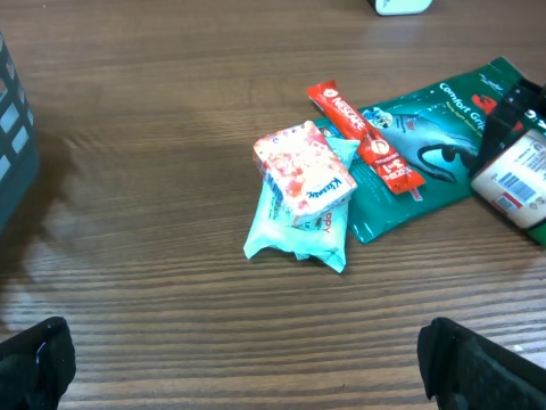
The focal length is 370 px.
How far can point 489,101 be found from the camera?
42.2 centimetres

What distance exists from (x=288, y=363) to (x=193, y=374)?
6.6 cm

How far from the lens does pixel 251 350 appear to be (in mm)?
262

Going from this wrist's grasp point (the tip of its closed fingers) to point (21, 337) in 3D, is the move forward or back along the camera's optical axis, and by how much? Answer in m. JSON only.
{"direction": "back", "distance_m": 0.020}

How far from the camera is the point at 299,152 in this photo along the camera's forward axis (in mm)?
298

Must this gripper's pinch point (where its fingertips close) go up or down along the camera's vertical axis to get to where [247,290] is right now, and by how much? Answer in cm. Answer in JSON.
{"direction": "down", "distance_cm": 3.3}

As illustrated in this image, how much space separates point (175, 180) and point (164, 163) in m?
0.024

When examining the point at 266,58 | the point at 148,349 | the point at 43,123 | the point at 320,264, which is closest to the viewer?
the point at 148,349

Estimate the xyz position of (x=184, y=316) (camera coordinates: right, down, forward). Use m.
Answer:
(-0.065, 0.082, 0.270)

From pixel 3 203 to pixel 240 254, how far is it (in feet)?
0.636

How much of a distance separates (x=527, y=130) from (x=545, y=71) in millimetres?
242

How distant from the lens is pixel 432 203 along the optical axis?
336 mm

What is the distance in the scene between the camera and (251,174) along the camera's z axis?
0.349 m

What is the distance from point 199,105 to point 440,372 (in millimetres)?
359

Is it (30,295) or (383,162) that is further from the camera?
(383,162)

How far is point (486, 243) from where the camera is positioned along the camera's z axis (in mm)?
332

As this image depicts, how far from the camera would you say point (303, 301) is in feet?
0.937

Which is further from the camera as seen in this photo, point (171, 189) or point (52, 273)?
point (171, 189)

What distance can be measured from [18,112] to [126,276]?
0.501ft

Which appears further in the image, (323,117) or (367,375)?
(323,117)

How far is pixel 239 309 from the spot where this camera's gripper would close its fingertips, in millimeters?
188

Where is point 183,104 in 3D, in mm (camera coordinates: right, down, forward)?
(-97, -109, 395)

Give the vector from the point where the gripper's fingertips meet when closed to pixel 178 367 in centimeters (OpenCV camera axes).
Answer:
(-5.9, 7.8, 15.5)

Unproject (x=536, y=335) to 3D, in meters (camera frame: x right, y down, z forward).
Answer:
(0.201, 0.099, 0.290)

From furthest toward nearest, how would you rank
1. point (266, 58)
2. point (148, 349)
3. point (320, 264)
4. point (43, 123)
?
point (266, 58) > point (43, 123) > point (320, 264) > point (148, 349)

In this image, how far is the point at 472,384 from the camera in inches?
3.17

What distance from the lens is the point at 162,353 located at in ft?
0.832
